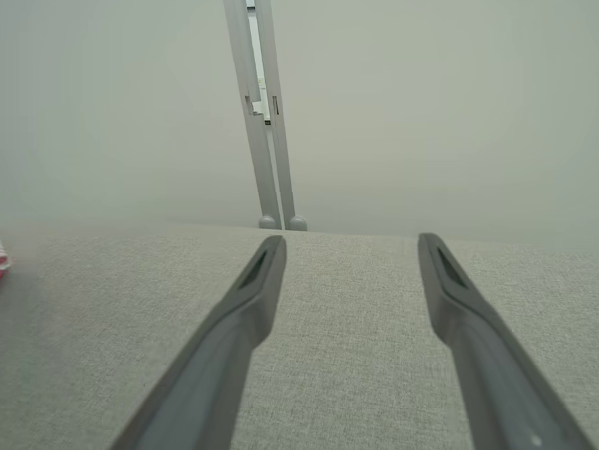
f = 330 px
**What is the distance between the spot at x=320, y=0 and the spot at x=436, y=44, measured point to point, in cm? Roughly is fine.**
21

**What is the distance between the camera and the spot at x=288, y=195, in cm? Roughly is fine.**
75

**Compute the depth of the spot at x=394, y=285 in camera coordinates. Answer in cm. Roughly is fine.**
32

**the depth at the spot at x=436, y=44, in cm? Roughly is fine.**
53

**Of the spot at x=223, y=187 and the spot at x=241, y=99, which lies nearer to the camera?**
spot at x=241, y=99

